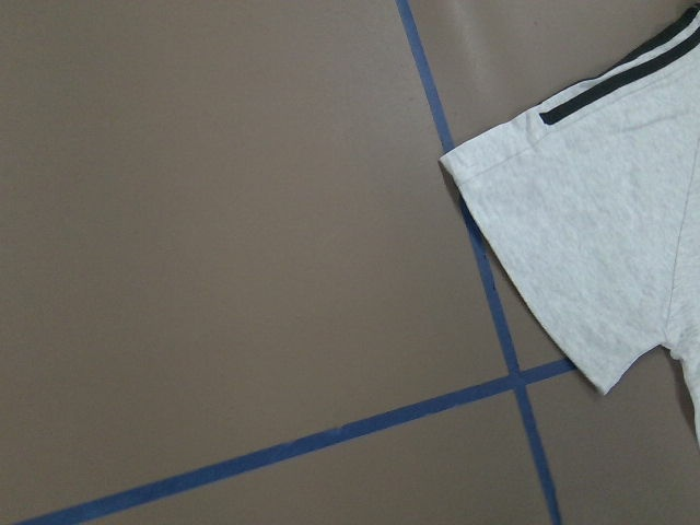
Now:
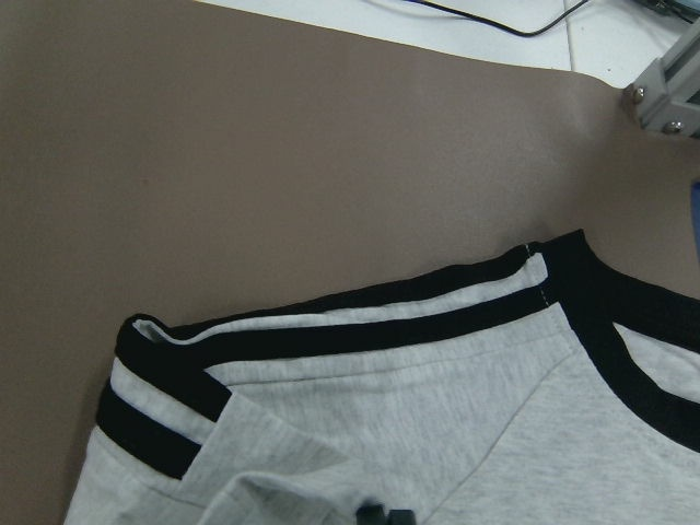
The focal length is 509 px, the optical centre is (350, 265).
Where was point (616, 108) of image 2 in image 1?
out of view
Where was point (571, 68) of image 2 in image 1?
out of view
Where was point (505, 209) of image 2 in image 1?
out of view
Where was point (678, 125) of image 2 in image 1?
out of view
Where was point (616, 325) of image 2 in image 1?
out of view
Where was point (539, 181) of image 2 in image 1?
out of view
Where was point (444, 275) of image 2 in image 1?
out of view
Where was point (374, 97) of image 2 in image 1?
out of view
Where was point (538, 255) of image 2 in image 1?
out of view
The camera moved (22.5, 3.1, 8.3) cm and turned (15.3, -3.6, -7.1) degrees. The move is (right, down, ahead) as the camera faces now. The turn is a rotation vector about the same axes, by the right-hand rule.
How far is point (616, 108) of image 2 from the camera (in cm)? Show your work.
Same point in image 1: out of view, so can't triangulate
Estimated depth ≈ 29.1 cm
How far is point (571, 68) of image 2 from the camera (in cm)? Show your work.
Same point in image 1: out of view, so can't triangulate
Estimated depth ≈ 46.1 cm
